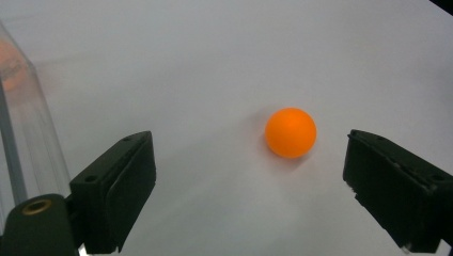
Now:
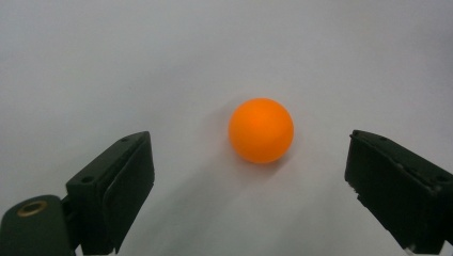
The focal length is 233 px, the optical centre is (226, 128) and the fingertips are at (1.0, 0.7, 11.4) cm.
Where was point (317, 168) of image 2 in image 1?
[330, 167]
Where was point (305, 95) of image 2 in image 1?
[322, 109]
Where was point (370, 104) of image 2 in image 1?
[374, 120]
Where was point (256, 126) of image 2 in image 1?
[288, 129]
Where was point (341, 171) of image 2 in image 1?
[340, 170]
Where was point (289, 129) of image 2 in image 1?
[312, 133]
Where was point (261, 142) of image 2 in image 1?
[291, 142]
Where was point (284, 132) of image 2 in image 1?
[309, 136]
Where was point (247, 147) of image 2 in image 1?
[278, 146]
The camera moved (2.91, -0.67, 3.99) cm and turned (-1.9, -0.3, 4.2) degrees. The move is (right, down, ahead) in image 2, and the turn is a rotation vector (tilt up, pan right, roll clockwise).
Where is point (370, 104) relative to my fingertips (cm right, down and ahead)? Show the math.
Same point in image 1: (374, 120)
Lens distortion: small
Corrected for the turn = (374, 120) rotated by (1.9, 0.3, -4.2) degrees = (375, 101)
Disparity in x = 375 - 370 = 5 px, too small to triangulate
Estimated depth ≈ 19.3 cm
Right of the camera = (x - centre x) × depth / focal length = (370 - 226) × 19.3 / 233 = 11.9 cm
Down from the camera = (y - centre y) × depth / focal length = (104 - 128) × 19.3 / 233 = -2.0 cm
From the fingertips = (right, down, depth) - fingertips = (11.9, -2.0, 19.3) - (1.0, 0.7, 11.4) = (10.9, -2.7, 7.9) cm
Would the fingertips close on that exact spot? no
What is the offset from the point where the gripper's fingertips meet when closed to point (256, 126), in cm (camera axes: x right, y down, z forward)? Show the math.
Same point in image 1: (288, 129)
Lens distortion: small
Corrected for the turn = (288, 129) rotated by (1.9, 0.3, -4.2) degrees = (289, 117)
Disparity in x = 289 - 256 = 33 px
Pixels from centre = 289 - 226 = 63 px
Depth = (focal length × move right - pixels from centre × move ahead) / disparity = (233 × 2.91 - 63 × 3.99) / 33 = (678.03 - 251.37) / 33 = 426.66 / 33 = 12.9 cm
Right of the camera = (x - centre x) × depth / focal length = (256 - 226) × 12.9 / 233 = 1.7 cm
Down from the camera = (y - centre y) × depth / focal length = (126 - 128) × 12.9 / 233 = -0.1 cm
From the fingertips = (right, down, depth) - fingertips = (1.7, -0.1, 12.9) - (1.0, 0.7, 11.4) = (0.7, -0.8, 1.5) cm
Would the fingertips close on that exact spot? no
